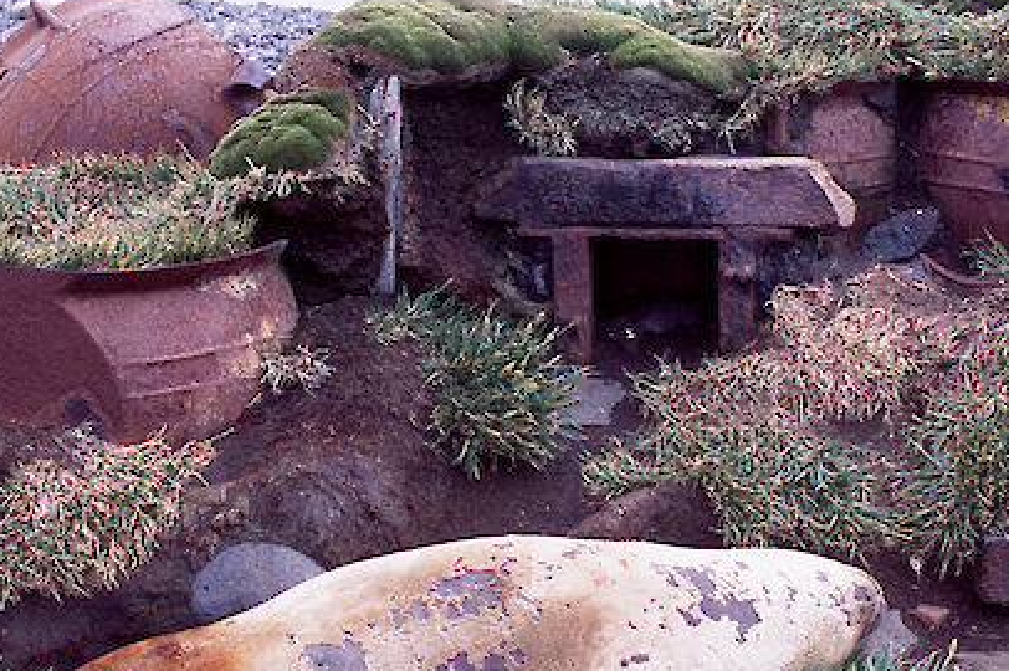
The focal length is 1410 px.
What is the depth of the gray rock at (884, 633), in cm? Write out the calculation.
Edges: (897, 609), (862, 660)
Real size ≈ 19.6 cm
Apparent size = √((897 − 862)² + (660 − 609)²) = 62 px
Depth = focal length × real size / apparent size = 1410 × 19.6 / 62 = 445.7 cm
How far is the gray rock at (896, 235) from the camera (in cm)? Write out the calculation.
Edges: (864, 255), (939, 217)
Real size ≈ 38.9 cm
Apparent size = √((939 − 864)² + (255 − 217)²) = 84 px
Depth = focal length × real size / apparent size = 1410 × 38.9 / 84 = 653.0 cm
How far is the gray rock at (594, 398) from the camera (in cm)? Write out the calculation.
Edges: (605, 376), (580, 429)
Real size ≈ 24.3 cm
Apparent size = √((605 − 580)² + (429 − 376)²) = 59 px
Depth = focal length × real size / apparent size = 1410 × 24.3 / 59 = 580.7 cm
